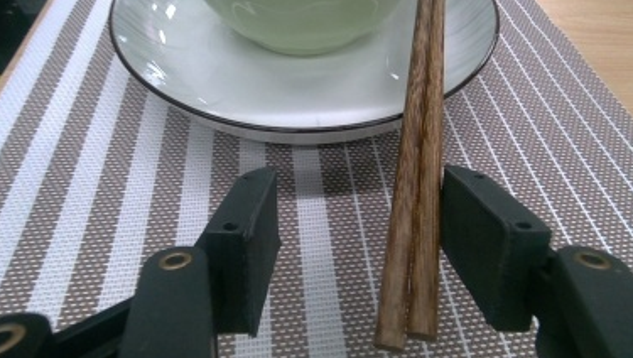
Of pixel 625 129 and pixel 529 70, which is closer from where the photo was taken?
pixel 625 129

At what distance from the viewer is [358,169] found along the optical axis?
0.504 feet

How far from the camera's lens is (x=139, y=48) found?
0.532 feet

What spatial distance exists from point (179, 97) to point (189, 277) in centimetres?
11.1

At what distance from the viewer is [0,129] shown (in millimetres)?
166

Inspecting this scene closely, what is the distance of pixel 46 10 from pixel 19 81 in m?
0.066

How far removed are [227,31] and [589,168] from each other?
0.185 m

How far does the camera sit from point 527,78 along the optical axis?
0.187 meters

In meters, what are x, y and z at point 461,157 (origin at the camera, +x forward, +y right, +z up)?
(0.157, 0.063, 0.009)

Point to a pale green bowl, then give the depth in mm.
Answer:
(302,5), 140 mm

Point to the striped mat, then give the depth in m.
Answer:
(91, 181), 0.150 m

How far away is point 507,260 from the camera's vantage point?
69 millimetres

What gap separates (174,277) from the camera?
0.202 feet

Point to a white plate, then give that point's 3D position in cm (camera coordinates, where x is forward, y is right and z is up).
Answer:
(220, 81), at (17.2, -4.5, 4.6)

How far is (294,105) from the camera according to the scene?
165 mm

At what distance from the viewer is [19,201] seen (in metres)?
0.145

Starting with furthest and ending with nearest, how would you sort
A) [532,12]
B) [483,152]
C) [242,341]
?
[532,12] > [483,152] > [242,341]

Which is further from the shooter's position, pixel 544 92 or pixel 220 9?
pixel 544 92

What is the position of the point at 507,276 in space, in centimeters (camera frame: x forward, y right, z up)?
(7.0, 3.7, -1.9)

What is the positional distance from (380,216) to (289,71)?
0.277ft
